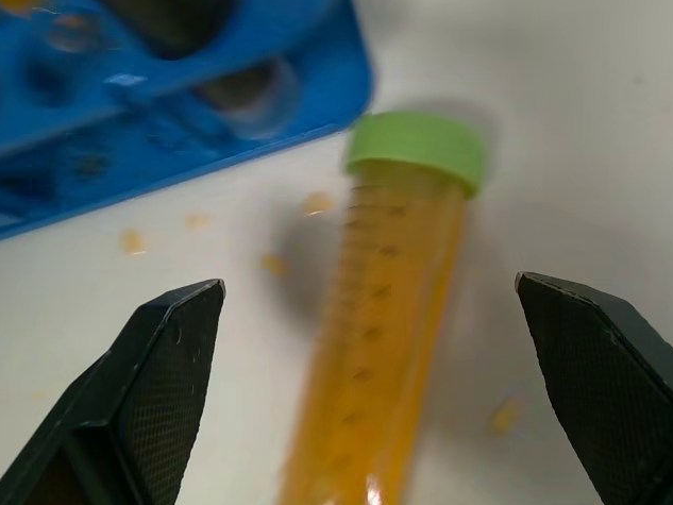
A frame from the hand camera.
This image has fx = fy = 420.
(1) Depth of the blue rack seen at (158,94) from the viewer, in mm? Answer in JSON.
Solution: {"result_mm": 106}
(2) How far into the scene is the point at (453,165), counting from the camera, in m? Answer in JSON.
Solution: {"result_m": 0.102}
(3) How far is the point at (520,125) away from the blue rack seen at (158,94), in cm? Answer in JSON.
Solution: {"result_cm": 9.8}
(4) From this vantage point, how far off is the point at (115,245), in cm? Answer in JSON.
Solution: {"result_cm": 15.3}
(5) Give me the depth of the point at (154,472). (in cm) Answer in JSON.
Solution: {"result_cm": 6.4}
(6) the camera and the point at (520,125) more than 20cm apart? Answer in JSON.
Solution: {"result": false}
